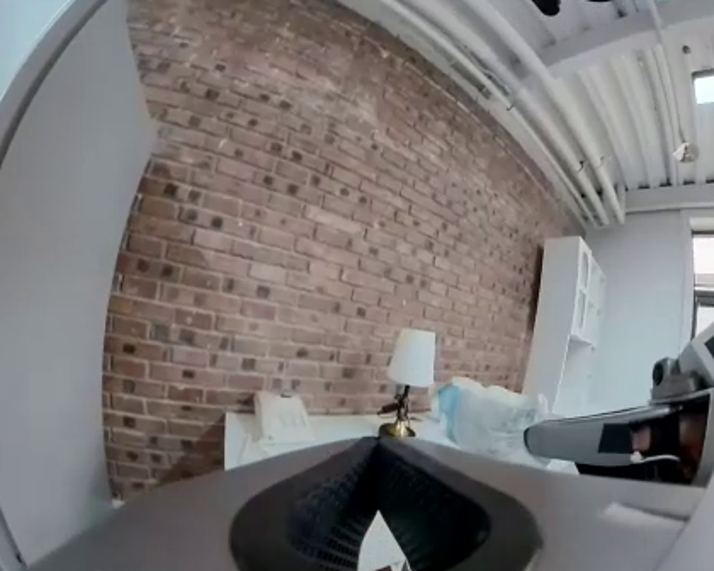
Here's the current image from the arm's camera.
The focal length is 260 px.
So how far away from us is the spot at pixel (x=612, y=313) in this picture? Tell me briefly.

The range from the camera to the spot at pixel (x=612, y=313) is 206.6 centimetres.

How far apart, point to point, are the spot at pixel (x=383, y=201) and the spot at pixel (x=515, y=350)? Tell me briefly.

distance from the spot at pixel (x=383, y=201) to the spot at pixel (x=515, y=350) is roughly 139.5 centimetres

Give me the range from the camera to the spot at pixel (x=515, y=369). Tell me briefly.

Relative to the camera, the spot at pixel (x=515, y=369) sits at a depth of 157.6 centimetres.

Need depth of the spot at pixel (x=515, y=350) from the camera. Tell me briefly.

In camera coordinates, the spot at pixel (x=515, y=350) has a depth of 157.2 centimetres.

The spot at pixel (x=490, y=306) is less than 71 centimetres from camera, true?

no

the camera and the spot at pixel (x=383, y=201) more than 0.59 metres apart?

yes

